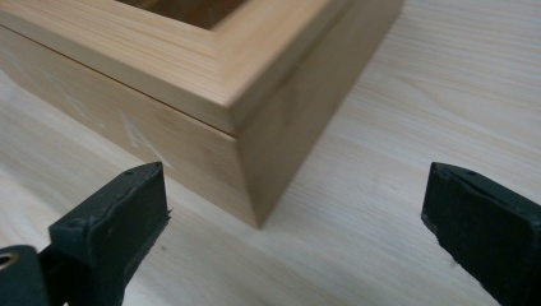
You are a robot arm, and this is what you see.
(1) Depth check: is the box at (211, 96) in front of the point at (15, 191) from the camera's point of view?
Solution: Yes.
(2) Say how far the box at (211, 96) is from the point at (431, 282). Give it in metres. A rough figure will do.
Solution: 0.12 m.
(3) Estimate the camera's range to the point at (431, 282). Give it in metres. A rough figure will do.
Solution: 0.12 m.
(4) Distance, the point at (15, 191) to the point at (405, 91) (metres)? A rough figure will do.
Solution: 0.25 m.
(5) Is the point at (451, 19) nearer the camera than the point at (405, 91), or is it the reverse?
Solution: The point at (405, 91).
(6) For this image, determine the depth of the point at (165, 253). Give it in metres. A rough figure will do.
Solution: 0.13 m.
(7) Estimate the distance that separates the point at (451, 19) and the point at (421, 68). Give it in metres. A rough figure will do.
Solution: 0.07 m.
